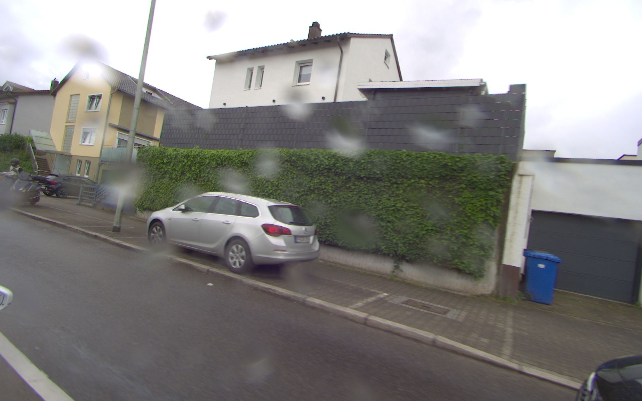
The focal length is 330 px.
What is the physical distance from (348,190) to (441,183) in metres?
2.39

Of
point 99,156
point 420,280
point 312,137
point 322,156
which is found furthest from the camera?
point 99,156

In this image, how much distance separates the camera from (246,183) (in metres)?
10.8

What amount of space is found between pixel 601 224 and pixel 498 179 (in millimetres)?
4279

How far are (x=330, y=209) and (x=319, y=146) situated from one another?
210 cm

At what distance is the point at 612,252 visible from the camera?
884cm

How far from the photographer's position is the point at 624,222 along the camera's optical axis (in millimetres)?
8783

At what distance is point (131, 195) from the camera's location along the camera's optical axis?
15.0m

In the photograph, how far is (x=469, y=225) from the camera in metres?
7.34

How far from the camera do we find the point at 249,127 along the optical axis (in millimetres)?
12004

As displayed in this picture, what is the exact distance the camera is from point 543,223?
9686mm

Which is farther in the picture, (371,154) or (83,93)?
(83,93)

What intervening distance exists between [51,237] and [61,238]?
0.36m

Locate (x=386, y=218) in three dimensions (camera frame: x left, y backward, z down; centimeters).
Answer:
(-162, -830, 23)

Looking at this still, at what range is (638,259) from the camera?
336 inches

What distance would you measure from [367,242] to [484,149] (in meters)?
3.57

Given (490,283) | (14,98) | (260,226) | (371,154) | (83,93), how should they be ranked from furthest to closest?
(14,98) > (83,93) > (371,154) > (490,283) > (260,226)

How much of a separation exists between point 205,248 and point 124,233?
14.1 ft

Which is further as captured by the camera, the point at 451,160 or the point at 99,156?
the point at 99,156

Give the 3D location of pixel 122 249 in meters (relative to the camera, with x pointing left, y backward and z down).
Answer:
(4.72, -7.79, 0.91)

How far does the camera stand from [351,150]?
29.7 ft

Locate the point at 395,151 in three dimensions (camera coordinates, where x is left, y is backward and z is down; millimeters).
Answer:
(-1871, -8465, -1431)
